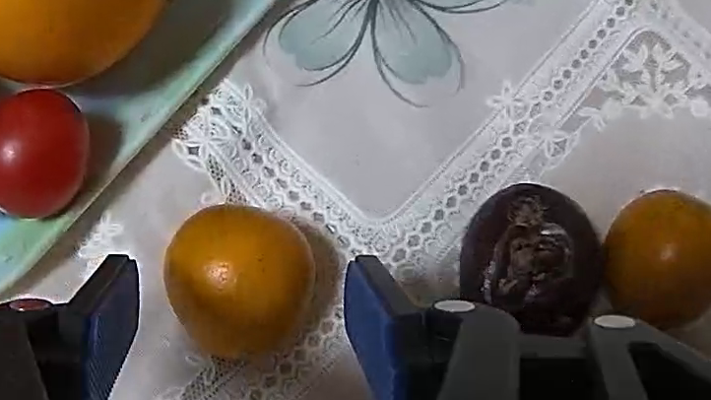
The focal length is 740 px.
Drag the small orange tangerine @ column 239, row 278 horizontally toward the nearest side edge of the frame. Which of its sides is at the front, left or right?
A: left
B: right
-> A
To widen the gap between the dark wrinkled round fruit @ column 530, row 270 and the small orange tangerine @ column 239, row 278, which way in the picture should the dark wrinkled round fruit @ column 530, row 270 be slid, right or left?
A: left
B: right
-> B
